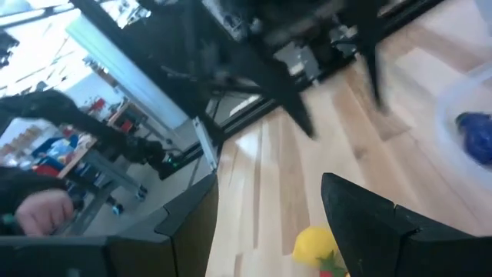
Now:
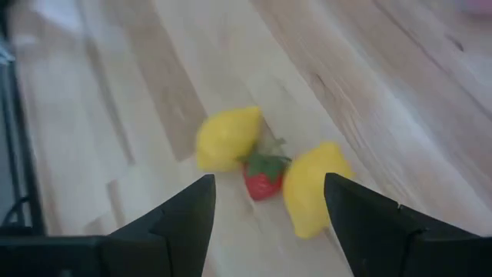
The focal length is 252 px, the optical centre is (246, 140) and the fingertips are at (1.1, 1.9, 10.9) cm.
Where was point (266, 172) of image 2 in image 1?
[334, 273]
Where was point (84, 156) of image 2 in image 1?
[230, 233]
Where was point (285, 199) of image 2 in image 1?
out of view
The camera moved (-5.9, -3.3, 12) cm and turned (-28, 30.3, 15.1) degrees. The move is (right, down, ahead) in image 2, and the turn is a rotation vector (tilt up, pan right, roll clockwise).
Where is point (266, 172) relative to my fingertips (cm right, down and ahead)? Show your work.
Same point in image 1: (334, 273)
Lens distortion: small
With the camera's turn undone = (334, 273) rotated by (28, -30.3, -15.1) degrees = (205, 129)
Shift in x = 205 - 266 = -61 px
Pixels from centre = 205 - 246 = -41 px
Depth = (focal length · move right - pixels from centre · move ahead) / shift = (252 · (-5.9) - (-41) · 12) / (-61) = (-1486.8 - (-492)) / (-61) = -994.8 / (-61) = 16.3 cm
Right of the camera = (x - centre x) · depth / focal length = (266 - 246) · 16.3 / 252 = 1.3 cm
Down from the camera = (y - centre y) · depth / focal length = (172 - 140) · 16.3 / 252 = 2.1 cm
Offset = (right, down, depth) - fingertips = (1.3, 2.1, 16.3) - (1.1, 1.9, 10.9) = (0.2, 0.2, 5.4) cm
Would the fingertips close on that exact spot? no
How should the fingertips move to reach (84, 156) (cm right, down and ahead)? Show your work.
Same point in image 1: (230, 233)
Lens distortion: small
With the camera's turn undone = (230, 233) rotated by (28, -30.3, -15.1) degrees = (94, 130)
Shift in y = 130 - 156 = -26 px
Pixels from centre = 130 - 140 = -10 px
Depth = (focal length · move down - pixels from centre · move ahead) / shift = (252 · (-3.3) - (-10) · 12) / (-26) = (-831.6 - (-120)) / (-26) = -711.6 / (-26) = 27.4 cm
Right of the camera ≈ -17.9 cm
Down from the camera ≈ 1.8 cm
Offset = (right, down, depth) - fingertips = (-17.9, 1.8, 27.4) - (1.1, 1.9, 10.9) = (-19.0, -0.1, 16.5) cm
Would the fingertips close on that exact spot? no
